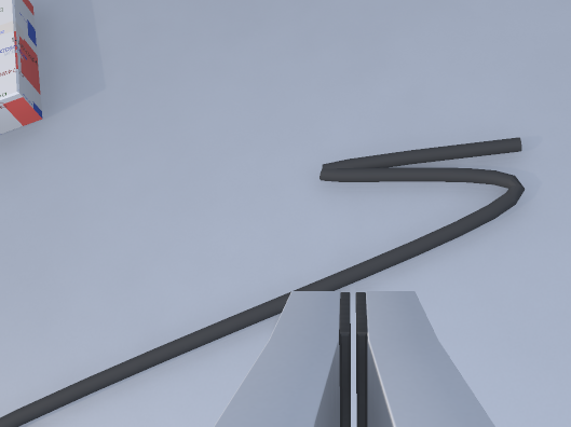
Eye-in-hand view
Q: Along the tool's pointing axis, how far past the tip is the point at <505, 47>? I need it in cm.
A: 18.7 centimetres
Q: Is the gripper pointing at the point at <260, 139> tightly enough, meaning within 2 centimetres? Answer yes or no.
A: no
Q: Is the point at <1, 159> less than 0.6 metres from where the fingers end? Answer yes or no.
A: yes
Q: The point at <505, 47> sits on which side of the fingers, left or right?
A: right
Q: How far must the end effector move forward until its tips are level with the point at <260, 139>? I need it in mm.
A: 169 millimetres
